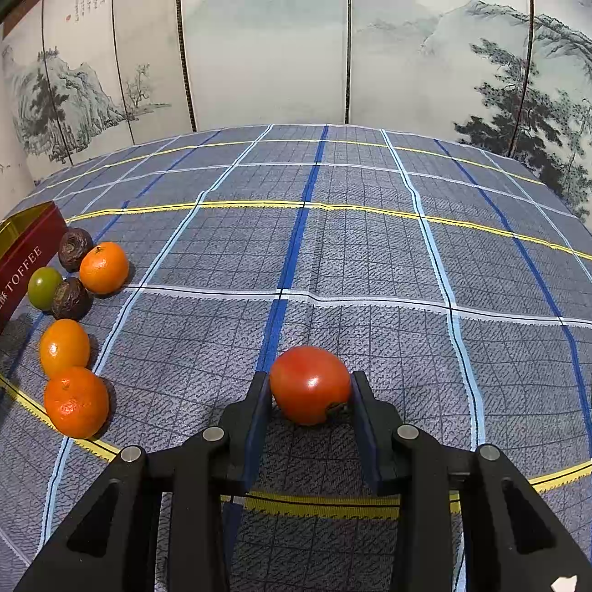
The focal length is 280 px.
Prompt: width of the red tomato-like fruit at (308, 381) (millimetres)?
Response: approx. 30 mm

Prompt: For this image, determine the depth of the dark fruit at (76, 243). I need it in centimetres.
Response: approx. 18.3 cm

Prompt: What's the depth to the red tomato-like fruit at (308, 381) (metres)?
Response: approx. 0.100 m

